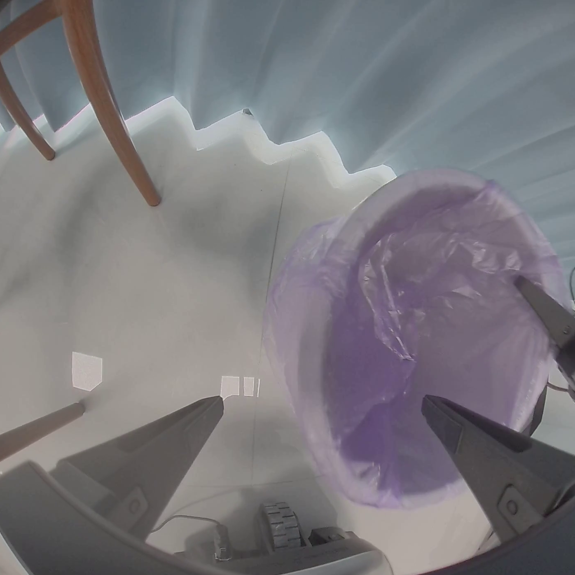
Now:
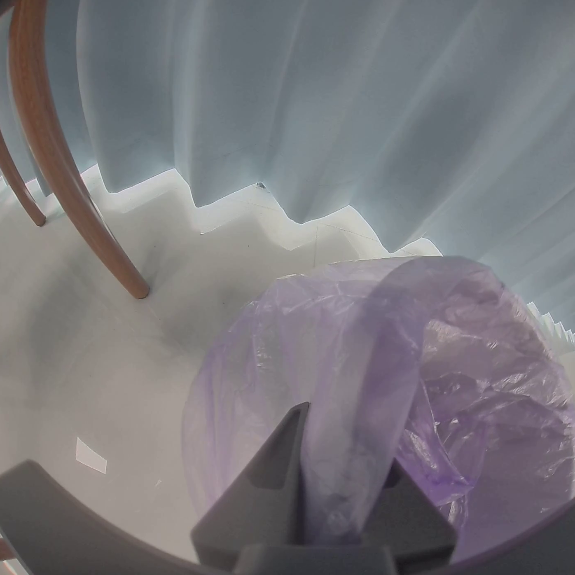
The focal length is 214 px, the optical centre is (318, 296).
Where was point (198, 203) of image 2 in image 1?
[197, 127]
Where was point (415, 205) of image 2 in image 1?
[371, 138]
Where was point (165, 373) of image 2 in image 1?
[177, 252]
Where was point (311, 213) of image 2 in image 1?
[286, 137]
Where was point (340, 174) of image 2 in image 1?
[312, 109]
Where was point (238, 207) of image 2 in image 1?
[228, 129]
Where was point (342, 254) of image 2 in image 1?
[311, 171]
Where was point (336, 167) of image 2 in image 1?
[308, 104]
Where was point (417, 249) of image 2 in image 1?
[378, 173]
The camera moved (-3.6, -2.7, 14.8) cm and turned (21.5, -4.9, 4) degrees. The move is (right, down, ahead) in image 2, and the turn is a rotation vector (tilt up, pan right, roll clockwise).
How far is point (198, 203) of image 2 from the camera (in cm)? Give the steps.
Same point in image 1: (197, 127)
Lens distortion: too large to triangulate
Depth ~ 34.2 cm
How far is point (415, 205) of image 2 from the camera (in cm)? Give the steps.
Same point in image 1: (371, 138)
Lens distortion: too large to triangulate
Depth ~ 35.0 cm
